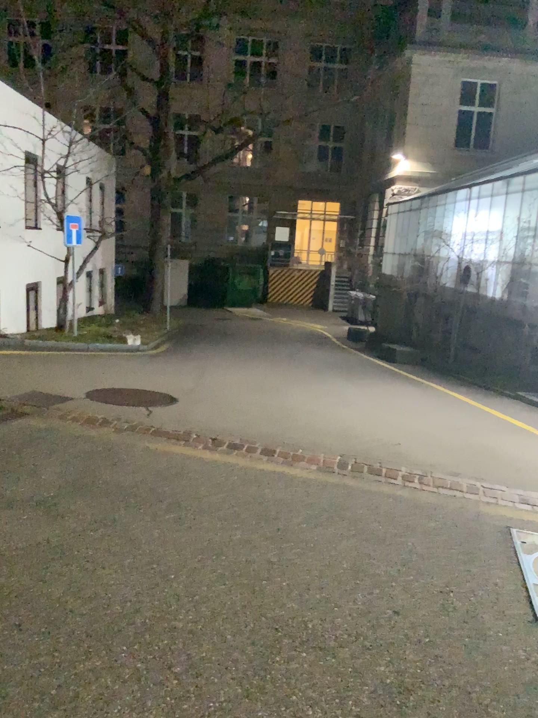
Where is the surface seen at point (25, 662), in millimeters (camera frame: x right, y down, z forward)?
(-947, 1211, 2326)

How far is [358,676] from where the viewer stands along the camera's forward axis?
2.44m

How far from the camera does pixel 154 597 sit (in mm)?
2826

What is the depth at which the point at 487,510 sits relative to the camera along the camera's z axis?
168 inches

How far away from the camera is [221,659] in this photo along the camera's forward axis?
246 cm

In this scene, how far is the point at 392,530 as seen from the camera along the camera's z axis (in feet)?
12.5

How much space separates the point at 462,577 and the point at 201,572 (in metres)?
1.44

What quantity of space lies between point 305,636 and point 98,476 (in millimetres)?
2046

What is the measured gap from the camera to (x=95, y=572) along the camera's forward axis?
298 cm

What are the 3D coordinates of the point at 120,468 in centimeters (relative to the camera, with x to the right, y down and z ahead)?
(-107, 85, 434)

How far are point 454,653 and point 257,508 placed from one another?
1.63 m

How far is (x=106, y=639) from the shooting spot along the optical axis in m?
2.50

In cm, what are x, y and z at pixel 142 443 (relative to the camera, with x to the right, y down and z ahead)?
(-103, 76, 491)

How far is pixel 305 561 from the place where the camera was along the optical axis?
334 centimetres

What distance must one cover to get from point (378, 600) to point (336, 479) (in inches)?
64.0

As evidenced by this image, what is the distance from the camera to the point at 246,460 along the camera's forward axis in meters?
4.80
